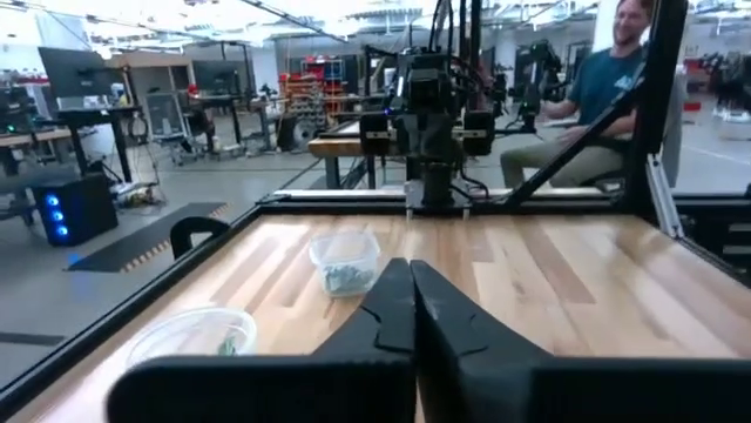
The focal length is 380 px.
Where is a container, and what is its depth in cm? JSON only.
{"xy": [350, 275], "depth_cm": 46.7}
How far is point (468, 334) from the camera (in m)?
0.07
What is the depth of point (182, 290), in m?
0.51
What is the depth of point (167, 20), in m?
4.45
